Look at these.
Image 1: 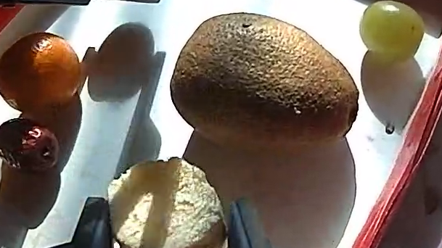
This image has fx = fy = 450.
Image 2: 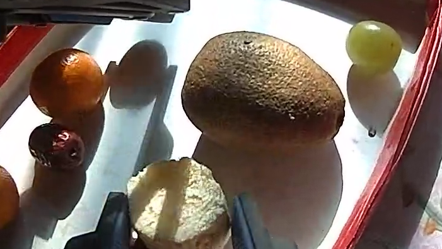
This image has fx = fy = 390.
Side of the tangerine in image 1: left.
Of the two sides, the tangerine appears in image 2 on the left.
